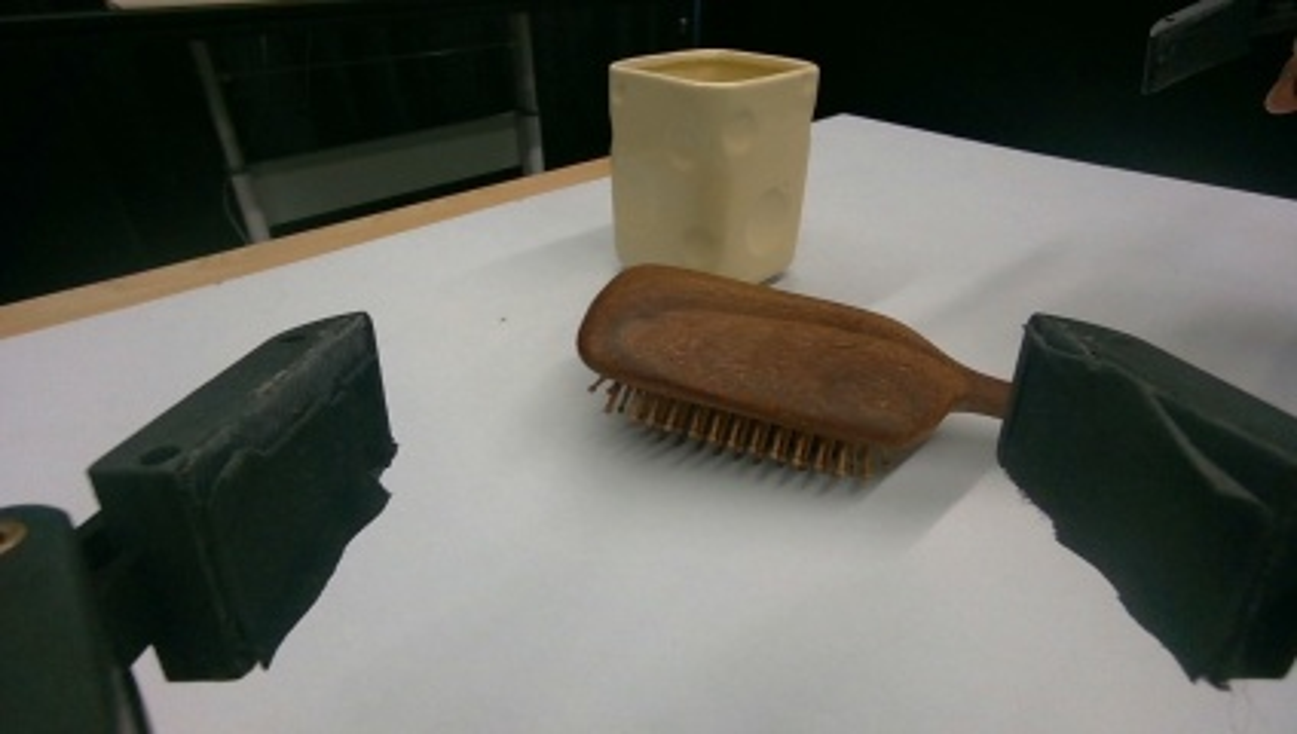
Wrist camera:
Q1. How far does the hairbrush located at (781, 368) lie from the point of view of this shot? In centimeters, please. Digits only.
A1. 22.4

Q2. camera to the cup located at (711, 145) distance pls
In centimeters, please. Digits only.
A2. 29.5

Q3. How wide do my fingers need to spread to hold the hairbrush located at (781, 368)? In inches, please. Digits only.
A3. 2.5

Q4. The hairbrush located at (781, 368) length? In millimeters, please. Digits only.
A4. 126

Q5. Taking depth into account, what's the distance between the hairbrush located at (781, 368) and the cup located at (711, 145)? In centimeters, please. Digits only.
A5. 12.3

